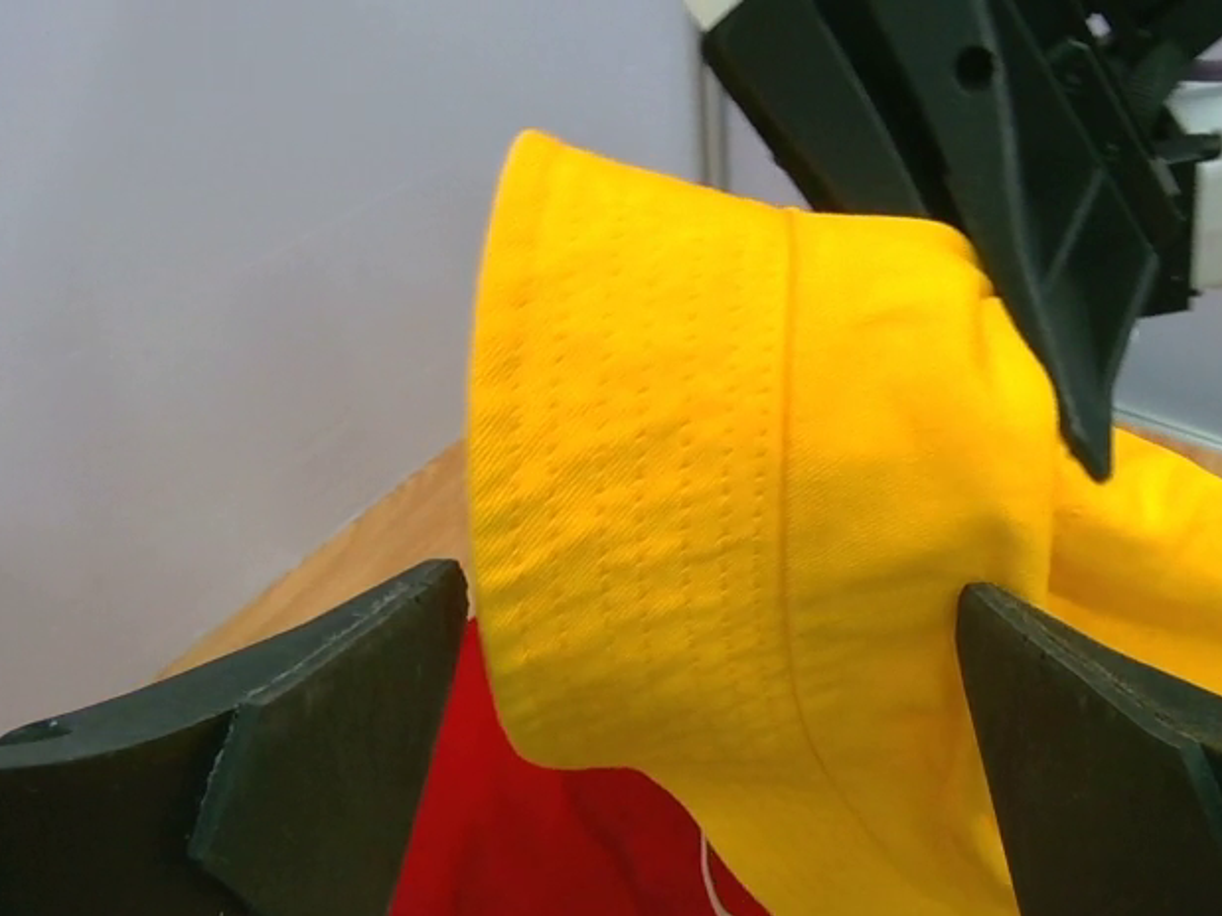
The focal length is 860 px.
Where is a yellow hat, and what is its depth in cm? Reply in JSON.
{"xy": [768, 458], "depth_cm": 12.8}
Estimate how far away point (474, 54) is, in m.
0.646
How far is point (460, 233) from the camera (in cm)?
70.1
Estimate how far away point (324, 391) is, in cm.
64.4
